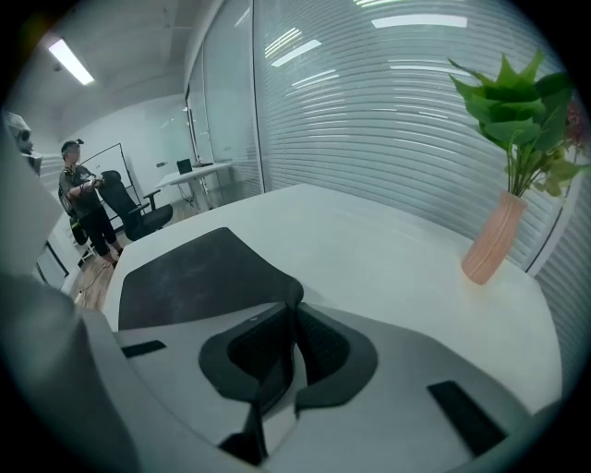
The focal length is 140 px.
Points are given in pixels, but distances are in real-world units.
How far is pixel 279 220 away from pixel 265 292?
18.8cm

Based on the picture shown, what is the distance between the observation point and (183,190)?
289.2 cm

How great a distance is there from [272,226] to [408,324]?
0.270 m

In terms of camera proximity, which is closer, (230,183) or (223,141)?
(223,141)

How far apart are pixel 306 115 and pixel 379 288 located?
22.82 inches

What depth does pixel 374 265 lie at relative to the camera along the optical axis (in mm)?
187

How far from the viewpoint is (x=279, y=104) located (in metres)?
0.477

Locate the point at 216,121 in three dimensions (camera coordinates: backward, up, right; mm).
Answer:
(-1013, 1083, -757)

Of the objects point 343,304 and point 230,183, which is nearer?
point 343,304

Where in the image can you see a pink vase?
(495, 239)

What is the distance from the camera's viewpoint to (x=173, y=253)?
0.191 metres

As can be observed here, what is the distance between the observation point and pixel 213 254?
191 millimetres

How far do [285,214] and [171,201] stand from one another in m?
3.975

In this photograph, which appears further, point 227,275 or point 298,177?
point 298,177

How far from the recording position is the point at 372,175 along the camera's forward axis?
0.362 m

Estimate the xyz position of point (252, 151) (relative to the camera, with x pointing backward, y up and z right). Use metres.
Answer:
(-0.758, 0.509, -0.262)

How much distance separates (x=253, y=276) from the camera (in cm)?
15.9

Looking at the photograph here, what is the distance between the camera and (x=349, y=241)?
0.237m
